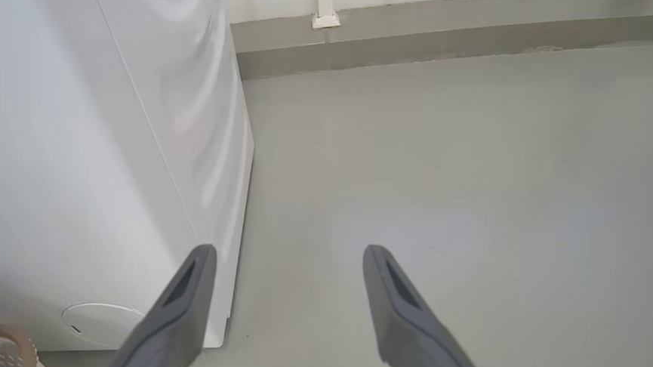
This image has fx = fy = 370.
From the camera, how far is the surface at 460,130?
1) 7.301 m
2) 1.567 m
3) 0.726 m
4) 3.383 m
3
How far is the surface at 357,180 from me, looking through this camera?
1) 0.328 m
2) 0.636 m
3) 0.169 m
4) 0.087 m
2
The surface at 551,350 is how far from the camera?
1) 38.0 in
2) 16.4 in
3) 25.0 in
2
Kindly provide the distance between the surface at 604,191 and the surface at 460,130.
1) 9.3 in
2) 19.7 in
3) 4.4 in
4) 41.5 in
1
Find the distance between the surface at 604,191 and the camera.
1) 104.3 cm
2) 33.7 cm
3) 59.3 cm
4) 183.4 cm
3
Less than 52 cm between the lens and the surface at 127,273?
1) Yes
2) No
1
